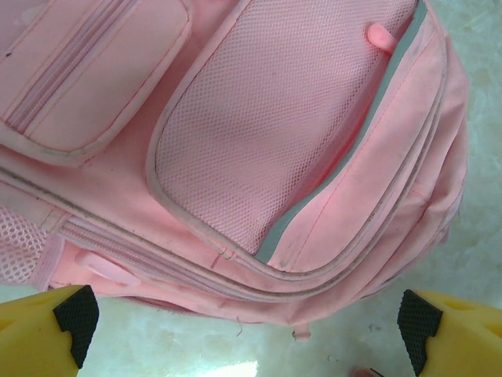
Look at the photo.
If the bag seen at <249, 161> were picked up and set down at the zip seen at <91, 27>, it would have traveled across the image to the left.
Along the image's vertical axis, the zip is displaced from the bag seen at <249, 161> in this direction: up.
